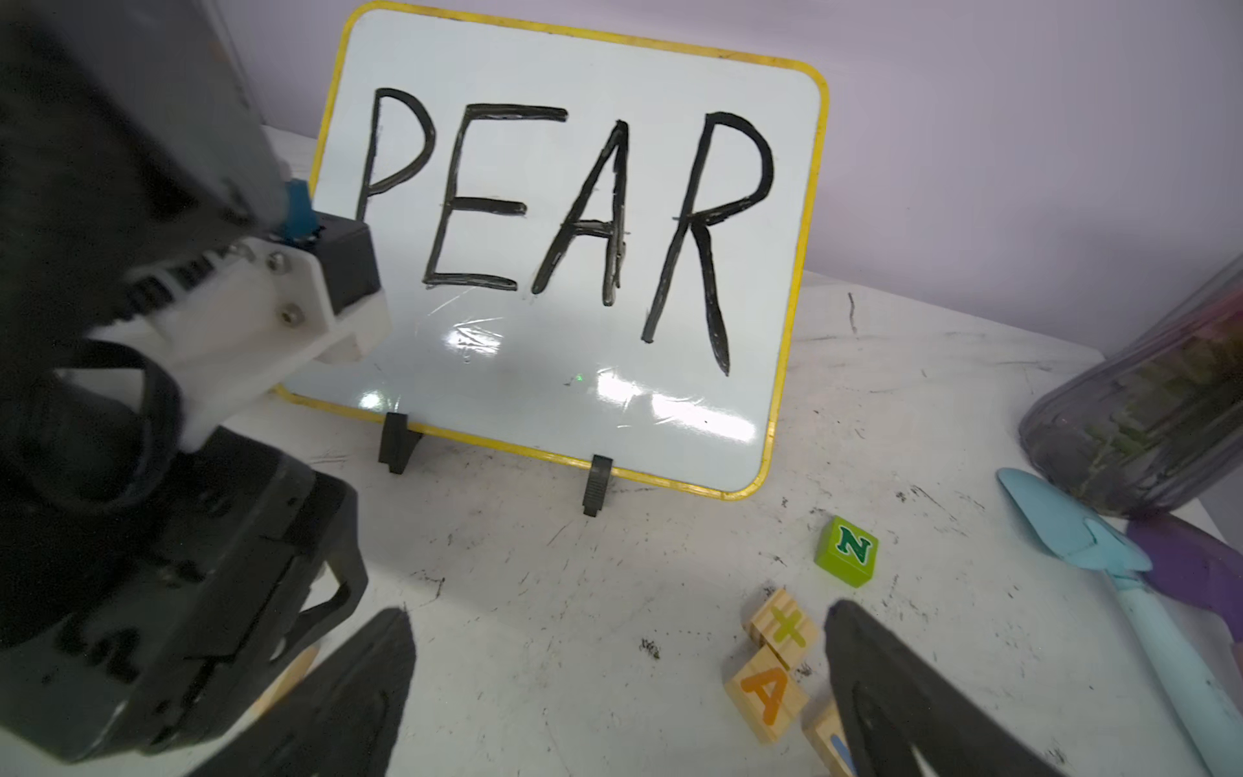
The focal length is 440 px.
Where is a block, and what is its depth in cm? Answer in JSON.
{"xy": [770, 700], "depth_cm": 22.7}
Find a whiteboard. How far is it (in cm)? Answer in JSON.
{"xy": [520, 362], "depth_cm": 29.6}
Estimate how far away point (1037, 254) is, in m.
0.47
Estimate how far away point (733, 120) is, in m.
0.30
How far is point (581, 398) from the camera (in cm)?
29.2
